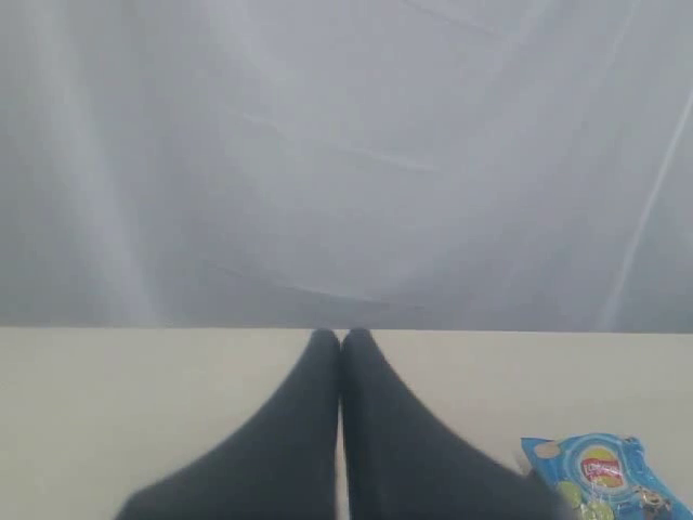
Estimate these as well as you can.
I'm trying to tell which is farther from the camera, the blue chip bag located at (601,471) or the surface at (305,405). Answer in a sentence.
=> It would be the blue chip bag located at (601,471).
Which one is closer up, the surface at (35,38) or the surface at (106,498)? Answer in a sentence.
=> The nearer one is the surface at (106,498).
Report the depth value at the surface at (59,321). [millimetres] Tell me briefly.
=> Looks like 831 mm.
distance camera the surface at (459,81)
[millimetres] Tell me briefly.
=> Close to 828 mm.
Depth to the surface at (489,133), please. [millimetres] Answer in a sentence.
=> It's about 878 mm away.
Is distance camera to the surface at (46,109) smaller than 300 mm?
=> No.
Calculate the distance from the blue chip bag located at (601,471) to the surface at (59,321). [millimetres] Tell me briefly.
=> Somewhere around 760 mm.
